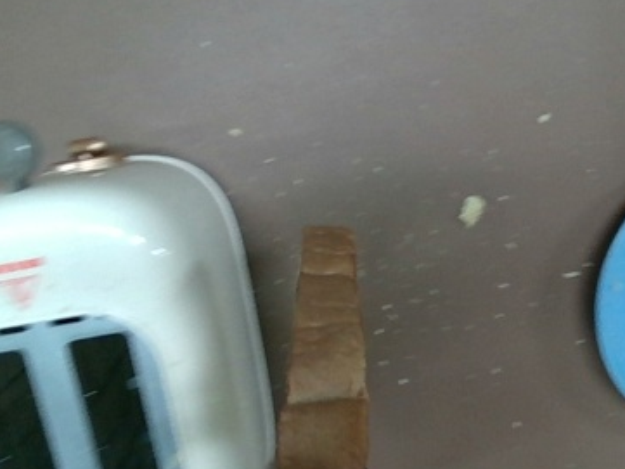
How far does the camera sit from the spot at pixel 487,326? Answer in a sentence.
Relative to the camera, the spot at pixel 487,326 sits at a depth of 44.5 centimeters.
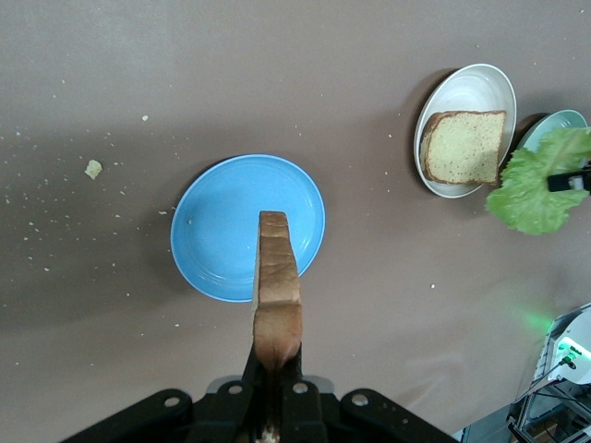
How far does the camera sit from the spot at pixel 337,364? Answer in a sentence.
Relative to the camera, the spot at pixel 337,364 sits at a depth of 63.5 centimeters.
